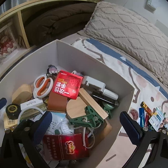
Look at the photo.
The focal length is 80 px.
the green clip at (x=89, y=119) distance to camera (centimeters): 14
the white box at (x=127, y=103) observed depth (centimeters): 15
range to the red glove packet at (x=67, y=85) (centimeters): 19
camera range to the point at (x=46, y=74) (centimeters): 26
viewer distance to the point at (x=107, y=147) (centimeters): 10
viewer distance to the point at (x=99, y=51) (centimeters): 35
